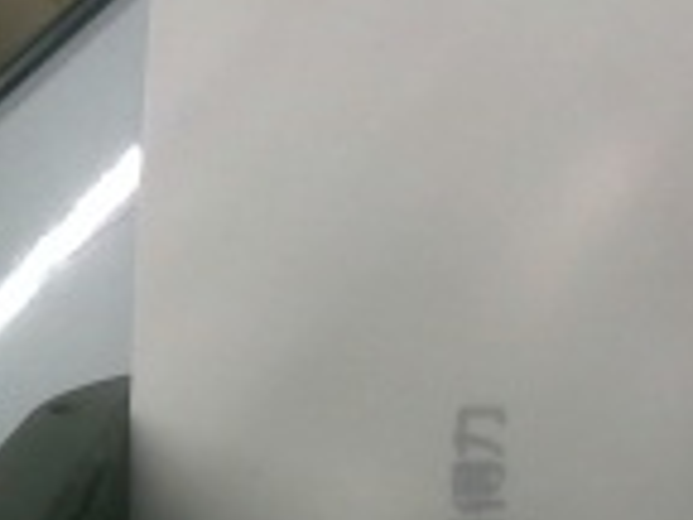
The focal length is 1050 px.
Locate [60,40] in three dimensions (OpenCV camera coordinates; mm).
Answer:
(-33, -25, 123)

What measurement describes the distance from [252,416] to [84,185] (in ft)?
0.147

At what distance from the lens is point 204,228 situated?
9.2 centimetres

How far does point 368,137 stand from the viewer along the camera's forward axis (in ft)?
0.307

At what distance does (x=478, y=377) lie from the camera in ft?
0.292

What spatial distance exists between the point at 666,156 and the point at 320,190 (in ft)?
0.100

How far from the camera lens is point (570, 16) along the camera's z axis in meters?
0.095

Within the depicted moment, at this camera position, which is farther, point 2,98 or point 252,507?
point 2,98

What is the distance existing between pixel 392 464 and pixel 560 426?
0.015 meters

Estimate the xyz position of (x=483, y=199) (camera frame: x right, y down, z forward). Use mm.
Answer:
(12, -5, 92)

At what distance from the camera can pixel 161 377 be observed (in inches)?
3.55

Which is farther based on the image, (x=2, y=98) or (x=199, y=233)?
(x=2, y=98)

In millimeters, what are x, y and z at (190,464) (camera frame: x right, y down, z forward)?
(-13, 18, 89)

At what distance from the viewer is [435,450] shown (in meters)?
0.088

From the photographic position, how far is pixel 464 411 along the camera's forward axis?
0.290 feet

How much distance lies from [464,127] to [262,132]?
0.70 inches

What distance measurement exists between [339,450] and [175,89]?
35 mm

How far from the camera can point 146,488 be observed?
8.9cm

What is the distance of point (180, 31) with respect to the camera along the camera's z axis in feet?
0.316
